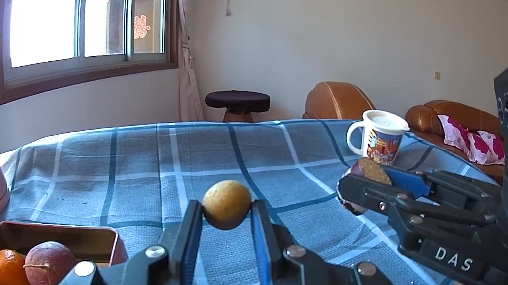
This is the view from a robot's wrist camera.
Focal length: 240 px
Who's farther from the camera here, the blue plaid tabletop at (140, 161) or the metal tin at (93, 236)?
blue plaid tabletop
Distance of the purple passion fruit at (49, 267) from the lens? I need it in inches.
4.9
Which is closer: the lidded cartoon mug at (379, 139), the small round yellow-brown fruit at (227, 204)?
small round yellow-brown fruit
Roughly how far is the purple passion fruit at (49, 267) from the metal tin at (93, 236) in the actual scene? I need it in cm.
5.6
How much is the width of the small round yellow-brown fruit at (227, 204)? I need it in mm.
24
